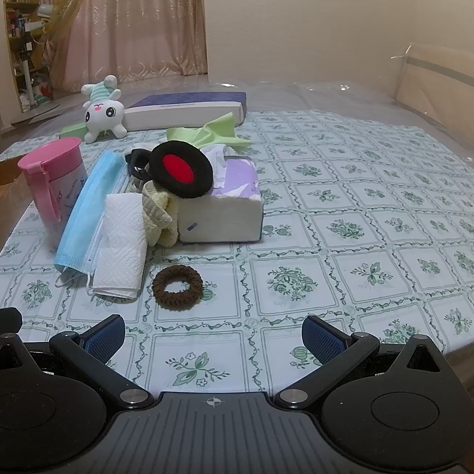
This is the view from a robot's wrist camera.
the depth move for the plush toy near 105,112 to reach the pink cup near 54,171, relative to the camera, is closer
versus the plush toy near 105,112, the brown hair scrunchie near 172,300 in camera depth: closer
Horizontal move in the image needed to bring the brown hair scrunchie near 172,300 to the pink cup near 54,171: left.
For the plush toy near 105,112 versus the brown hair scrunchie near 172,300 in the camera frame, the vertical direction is up.
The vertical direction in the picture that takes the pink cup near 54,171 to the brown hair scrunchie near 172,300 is down.
